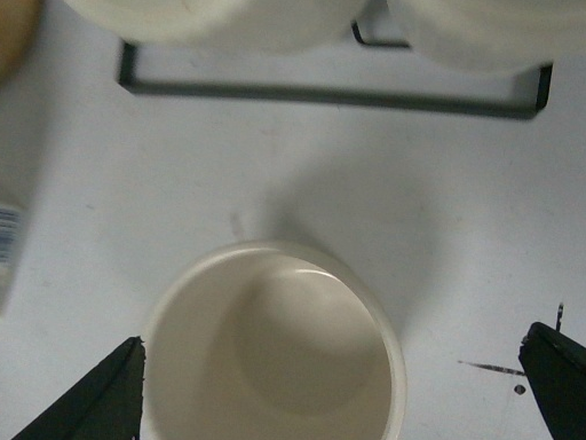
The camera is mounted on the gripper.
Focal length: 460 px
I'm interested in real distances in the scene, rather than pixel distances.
the spot at (144, 215) / the spot at (180, 321) distance - 108 mm.
the spot at (177, 206) / the spot at (118, 124) distance - 62 mm.
the spot at (140, 53) / the spot at (461, 342) distance - 229 mm.
